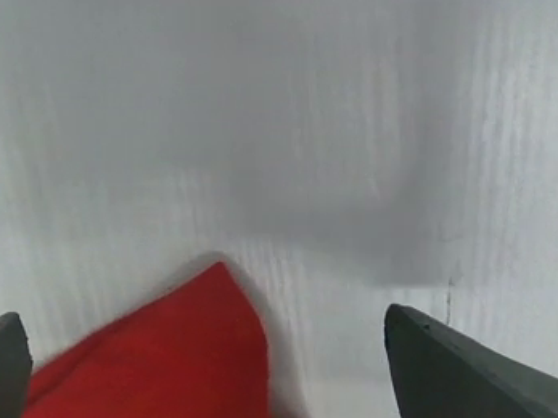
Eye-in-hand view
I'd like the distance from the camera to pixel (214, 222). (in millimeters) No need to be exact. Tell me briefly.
From the lens, pixel (214, 222) is about 172mm away.

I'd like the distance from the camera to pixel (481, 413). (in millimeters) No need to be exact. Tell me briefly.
From the lens, pixel (481, 413) is about 98mm away.

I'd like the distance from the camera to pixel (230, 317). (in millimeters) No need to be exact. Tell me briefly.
From the lens, pixel (230, 317) is about 178mm away.

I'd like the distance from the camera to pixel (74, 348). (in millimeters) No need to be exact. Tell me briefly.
From the lens, pixel (74, 348) is about 183mm away.

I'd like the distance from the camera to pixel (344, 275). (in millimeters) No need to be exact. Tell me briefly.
From the lens, pixel (344, 275) is about 174mm away.

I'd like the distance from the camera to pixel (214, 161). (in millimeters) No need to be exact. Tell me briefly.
From the lens, pixel (214, 161) is about 166mm away.

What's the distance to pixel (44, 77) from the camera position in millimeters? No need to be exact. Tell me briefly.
Pixel (44, 77) has a depth from the camera of 161mm.

